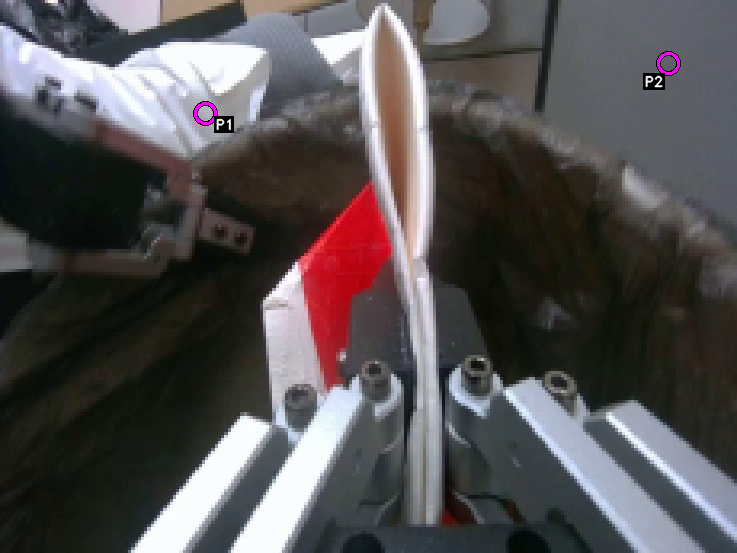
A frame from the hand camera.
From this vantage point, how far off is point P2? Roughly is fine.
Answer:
~65cm
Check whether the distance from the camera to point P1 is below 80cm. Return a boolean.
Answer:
true
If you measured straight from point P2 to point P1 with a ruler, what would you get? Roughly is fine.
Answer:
~78cm
